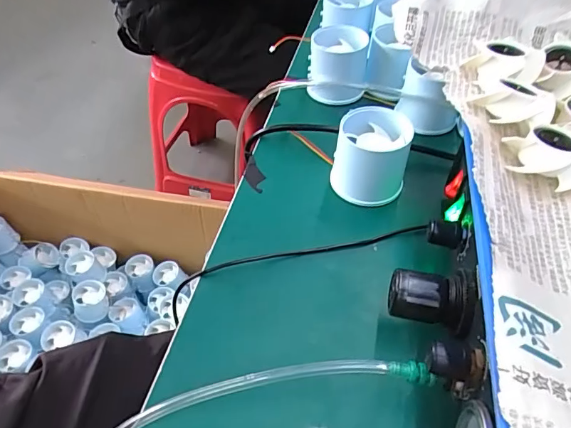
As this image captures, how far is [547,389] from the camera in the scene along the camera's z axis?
0.149 m

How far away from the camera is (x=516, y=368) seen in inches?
5.94

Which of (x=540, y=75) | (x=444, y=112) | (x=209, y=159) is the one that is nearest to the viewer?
(x=540, y=75)

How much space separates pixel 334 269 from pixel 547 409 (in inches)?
6.54

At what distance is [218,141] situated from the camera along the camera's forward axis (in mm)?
1541

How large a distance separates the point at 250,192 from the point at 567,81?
21.9 cm

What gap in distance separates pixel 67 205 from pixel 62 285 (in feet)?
0.570

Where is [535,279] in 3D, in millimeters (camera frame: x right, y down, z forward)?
(102, 27, 184)

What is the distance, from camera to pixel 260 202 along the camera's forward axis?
0.341 meters

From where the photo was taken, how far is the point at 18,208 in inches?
33.27

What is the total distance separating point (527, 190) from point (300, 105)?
25.9cm

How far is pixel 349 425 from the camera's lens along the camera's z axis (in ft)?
0.754

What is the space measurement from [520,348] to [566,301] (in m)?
0.043

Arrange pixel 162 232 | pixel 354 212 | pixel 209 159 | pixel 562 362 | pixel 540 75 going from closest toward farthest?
pixel 562 362 → pixel 540 75 → pixel 354 212 → pixel 162 232 → pixel 209 159

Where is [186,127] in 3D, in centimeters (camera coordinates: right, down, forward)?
(-31.8, -27.7, 143.4)

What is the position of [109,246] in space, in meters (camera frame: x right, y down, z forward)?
(-0.343, 0.063, 0.876)

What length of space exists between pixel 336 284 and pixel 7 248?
806 millimetres

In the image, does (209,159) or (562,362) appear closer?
(562,362)

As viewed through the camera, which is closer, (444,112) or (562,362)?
(562,362)

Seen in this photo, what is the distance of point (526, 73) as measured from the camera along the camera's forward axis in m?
0.266

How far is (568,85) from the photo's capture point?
0.268 m

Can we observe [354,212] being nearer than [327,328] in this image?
No

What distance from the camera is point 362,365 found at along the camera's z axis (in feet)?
0.755
